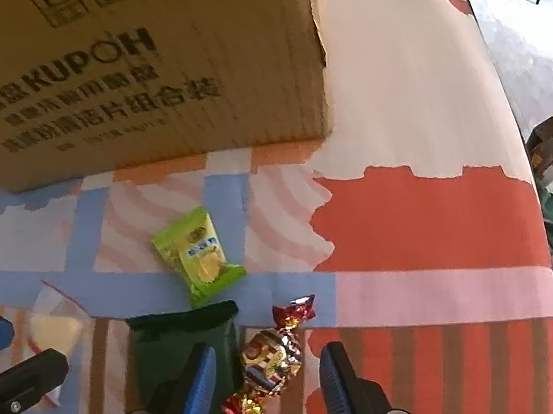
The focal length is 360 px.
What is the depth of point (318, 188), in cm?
17.0
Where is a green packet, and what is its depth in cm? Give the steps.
Location: (190, 247)
Opposite edges: (175, 270), (219, 242)
Size in the image = √((219 − 175)² + (270 − 242)²) = 52 px
Physical size ≈ 2.4 cm
Depth = focal length × physical size ÷ size in the image = 360 × 2.4 ÷ 52 = 16.6 cm
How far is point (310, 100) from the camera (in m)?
0.146
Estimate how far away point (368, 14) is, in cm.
21.0
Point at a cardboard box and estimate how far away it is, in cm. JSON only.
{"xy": [141, 21], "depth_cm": 9.8}
